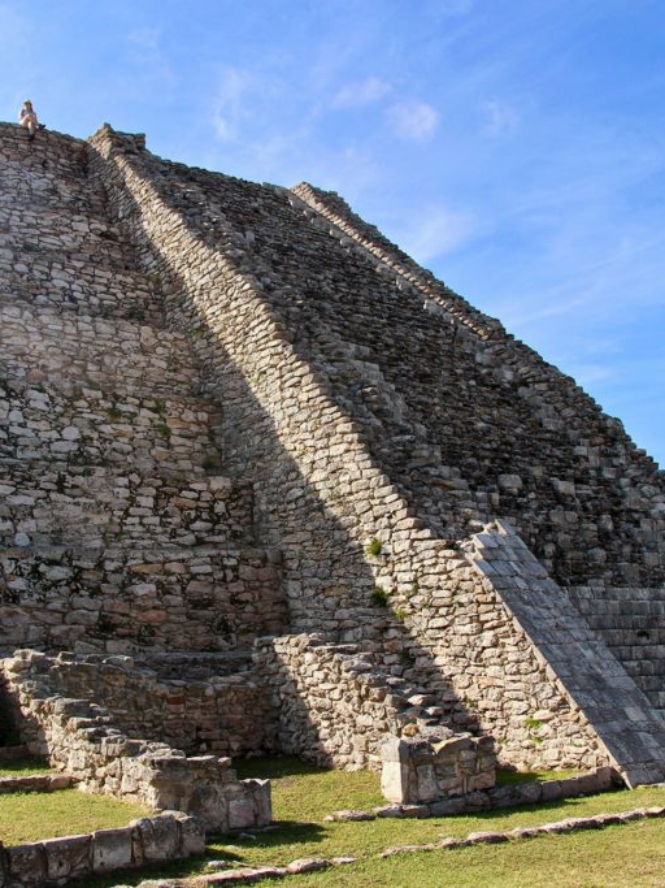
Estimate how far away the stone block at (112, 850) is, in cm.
622.7
